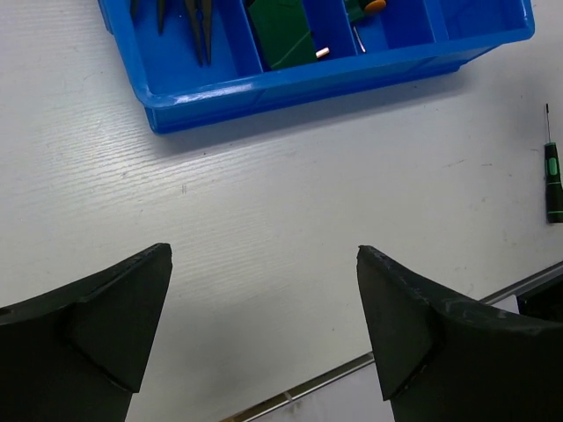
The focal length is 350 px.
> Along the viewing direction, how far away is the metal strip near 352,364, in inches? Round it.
13 in
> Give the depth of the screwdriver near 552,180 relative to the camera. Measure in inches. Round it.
16 in
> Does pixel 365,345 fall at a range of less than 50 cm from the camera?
yes
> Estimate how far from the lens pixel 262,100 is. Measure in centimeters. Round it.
29 cm
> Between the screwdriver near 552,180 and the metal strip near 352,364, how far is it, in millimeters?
328 mm
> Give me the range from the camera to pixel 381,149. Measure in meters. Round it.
0.35 m
